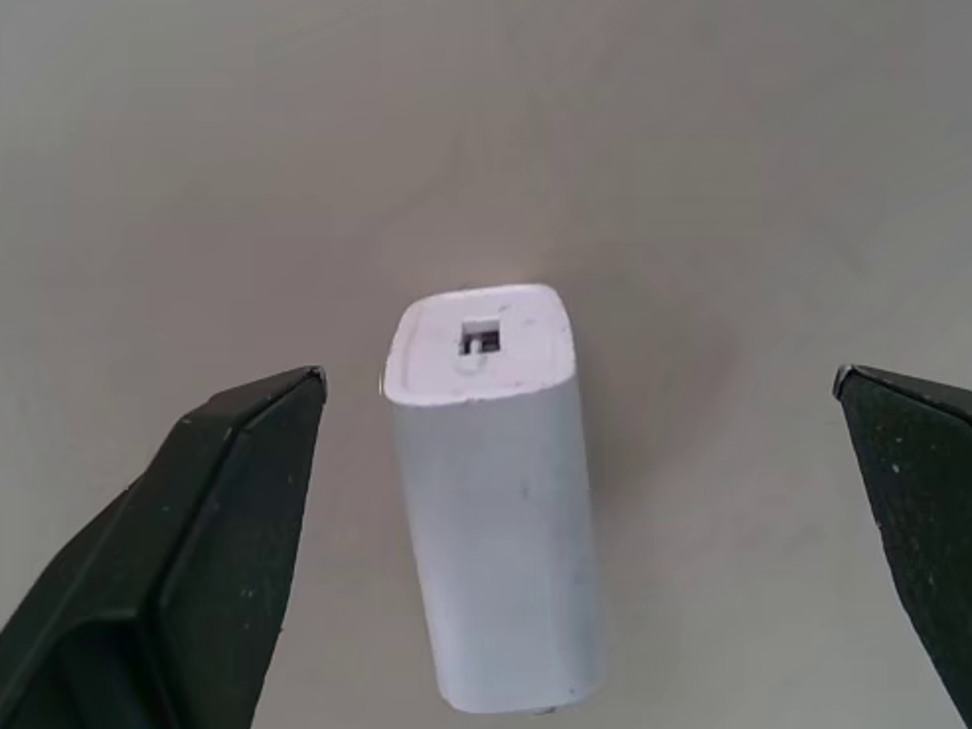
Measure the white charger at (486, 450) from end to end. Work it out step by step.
Physical span ≈ 6.3 cm
Endpoints: (470, 290), (514, 711)
Apparent span = √((514 − 470)² + (711 − 290)²) = 423 px
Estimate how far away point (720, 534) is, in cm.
13.0
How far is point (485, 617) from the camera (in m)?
0.107
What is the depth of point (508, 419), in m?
0.097
